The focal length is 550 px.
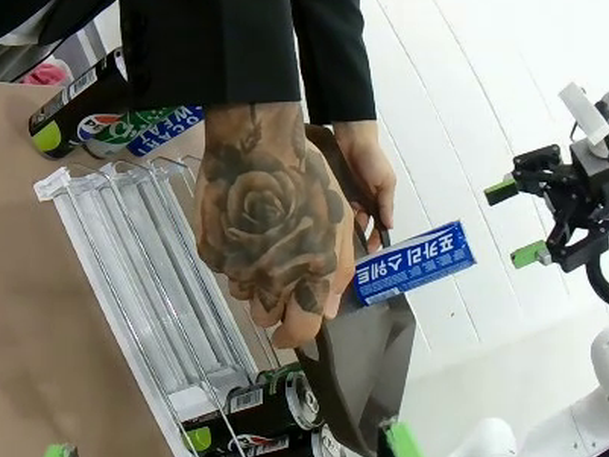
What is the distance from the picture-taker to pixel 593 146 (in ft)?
1.586

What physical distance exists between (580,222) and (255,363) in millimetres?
447

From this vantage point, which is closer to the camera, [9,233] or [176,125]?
[9,233]

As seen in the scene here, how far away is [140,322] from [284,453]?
0.193 meters

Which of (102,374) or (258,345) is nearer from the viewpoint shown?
(102,374)

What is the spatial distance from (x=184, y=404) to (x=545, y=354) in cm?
183.8

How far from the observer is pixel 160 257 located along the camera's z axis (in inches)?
23.99

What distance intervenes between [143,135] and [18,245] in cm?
23.2

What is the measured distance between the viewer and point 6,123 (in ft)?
1.543

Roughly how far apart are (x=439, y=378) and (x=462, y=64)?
47.92 inches

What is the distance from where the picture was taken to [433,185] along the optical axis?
2034 millimetres

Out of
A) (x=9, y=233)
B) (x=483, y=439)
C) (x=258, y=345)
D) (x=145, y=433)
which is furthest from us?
(x=483, y=439)

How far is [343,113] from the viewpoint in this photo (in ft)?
2.311

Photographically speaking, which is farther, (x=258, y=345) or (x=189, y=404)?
(x=258, y=345)

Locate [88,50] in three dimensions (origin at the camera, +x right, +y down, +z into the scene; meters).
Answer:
(-0.936, -0.809, 2.235)

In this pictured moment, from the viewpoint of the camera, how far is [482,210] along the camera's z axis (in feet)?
6.549

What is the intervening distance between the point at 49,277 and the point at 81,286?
3.9 cm

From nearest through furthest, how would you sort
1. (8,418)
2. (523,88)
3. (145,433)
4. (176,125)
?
(8,418), (145,433), (176,125), (523,88)

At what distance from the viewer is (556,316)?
195.3 cm

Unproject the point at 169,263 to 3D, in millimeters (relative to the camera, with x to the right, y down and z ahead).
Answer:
(-155, 39, 621)

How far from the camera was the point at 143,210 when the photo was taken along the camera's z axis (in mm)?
614

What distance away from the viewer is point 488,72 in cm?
191.9

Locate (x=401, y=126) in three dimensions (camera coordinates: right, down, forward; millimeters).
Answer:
(369, -385, 2037)
